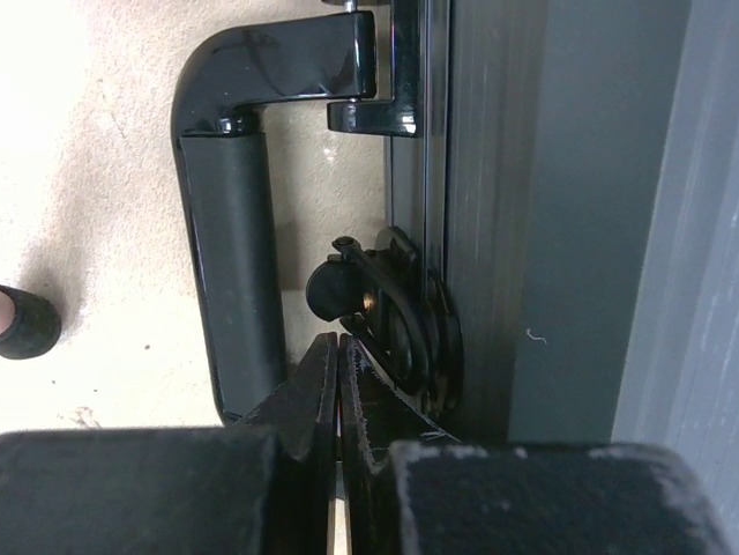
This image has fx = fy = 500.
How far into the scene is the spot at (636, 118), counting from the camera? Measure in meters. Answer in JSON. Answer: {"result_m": 0.064}
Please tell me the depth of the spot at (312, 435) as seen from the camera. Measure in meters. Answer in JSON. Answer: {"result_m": 0.076}
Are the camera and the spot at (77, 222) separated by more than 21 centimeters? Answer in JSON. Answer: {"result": false}
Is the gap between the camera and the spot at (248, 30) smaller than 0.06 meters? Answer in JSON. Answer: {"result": false}
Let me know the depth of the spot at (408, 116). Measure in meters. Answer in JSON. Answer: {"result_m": 0.110}
